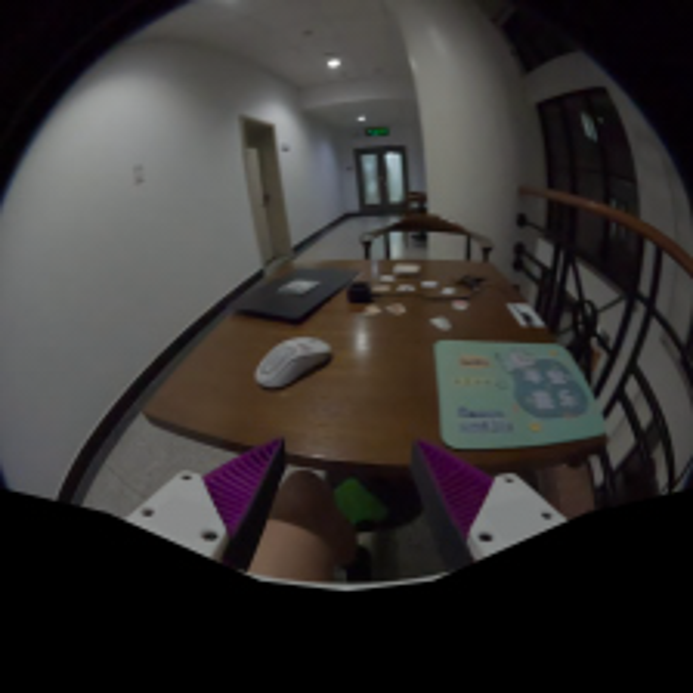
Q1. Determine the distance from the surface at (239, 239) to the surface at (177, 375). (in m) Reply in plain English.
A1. A straight line from the surface at (239, 239) to the surface at (177, 375) would be 2.50 meters long.

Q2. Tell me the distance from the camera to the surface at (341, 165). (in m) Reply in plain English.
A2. The surface at (341, 165) is at a depth of 5.41 meters.

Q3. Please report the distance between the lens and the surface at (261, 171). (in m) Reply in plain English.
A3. Looking through the camera, the surface at (261, 171) is about 3.03 meters away.

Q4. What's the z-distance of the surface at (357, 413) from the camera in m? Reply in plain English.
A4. The camera sees the surface at (357, 413) at a depth of 0.31 meters.

